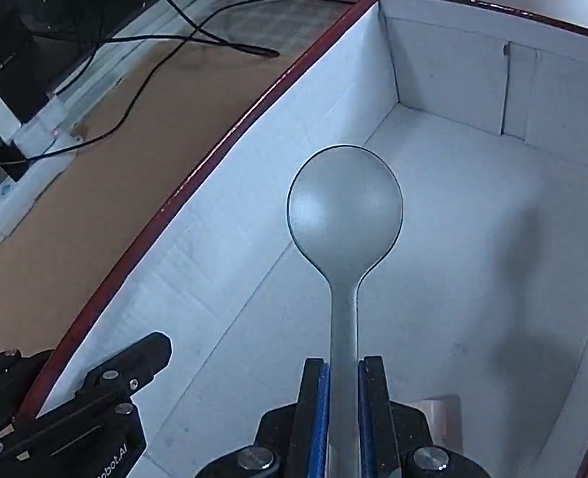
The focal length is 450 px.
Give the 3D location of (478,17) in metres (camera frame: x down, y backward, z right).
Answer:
(-0.127, -0.215, 0.101)

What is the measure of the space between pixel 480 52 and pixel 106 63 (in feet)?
1.46

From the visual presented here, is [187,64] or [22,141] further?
[187,64]

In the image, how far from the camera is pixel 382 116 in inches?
12.30

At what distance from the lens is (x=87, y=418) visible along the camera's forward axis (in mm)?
145

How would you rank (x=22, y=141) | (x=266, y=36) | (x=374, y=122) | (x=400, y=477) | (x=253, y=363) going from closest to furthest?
(x=400, y=477) < (x=253, y=363) < (x=374, y=122) < (x=22, y=141) < (x=266, y=36)

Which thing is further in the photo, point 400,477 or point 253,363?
point 253,363

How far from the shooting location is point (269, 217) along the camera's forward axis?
0.813 feet

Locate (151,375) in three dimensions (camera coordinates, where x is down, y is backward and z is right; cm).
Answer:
(6.2, -19.2, -6.7)

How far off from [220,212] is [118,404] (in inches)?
3.88

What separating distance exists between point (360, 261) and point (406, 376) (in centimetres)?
10.9

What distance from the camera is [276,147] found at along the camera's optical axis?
0.23 m

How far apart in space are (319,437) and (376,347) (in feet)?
0.50

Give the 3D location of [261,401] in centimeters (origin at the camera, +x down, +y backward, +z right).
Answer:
(8.7, -22.9, -1.9)

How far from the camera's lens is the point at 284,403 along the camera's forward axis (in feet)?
0.74

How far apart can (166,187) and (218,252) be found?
0.508 feet

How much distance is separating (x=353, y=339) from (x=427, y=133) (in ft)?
0.70

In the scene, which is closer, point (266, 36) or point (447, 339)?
point (447, 339)

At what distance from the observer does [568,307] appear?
0.677ft

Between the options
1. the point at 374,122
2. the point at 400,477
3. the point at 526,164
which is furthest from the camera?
the point at 374,122

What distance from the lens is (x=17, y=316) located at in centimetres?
33.2

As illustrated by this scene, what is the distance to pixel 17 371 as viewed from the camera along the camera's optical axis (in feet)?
0.55

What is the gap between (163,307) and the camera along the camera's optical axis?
199 mm
